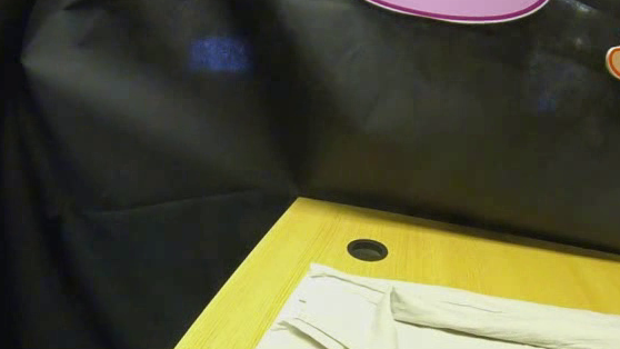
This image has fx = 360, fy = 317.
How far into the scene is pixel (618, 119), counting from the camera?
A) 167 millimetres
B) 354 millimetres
B) 354 millimetres
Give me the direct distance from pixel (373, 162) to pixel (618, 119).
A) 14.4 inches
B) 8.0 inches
A) 14.4 inches
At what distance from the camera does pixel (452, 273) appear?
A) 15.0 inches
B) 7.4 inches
A) 15.0 inches
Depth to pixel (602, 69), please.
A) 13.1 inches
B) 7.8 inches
A) 13.1 inches
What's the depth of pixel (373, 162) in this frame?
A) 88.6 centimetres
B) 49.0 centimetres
B) 49.0 centimetres
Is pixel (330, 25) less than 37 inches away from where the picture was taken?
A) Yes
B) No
A) Yes
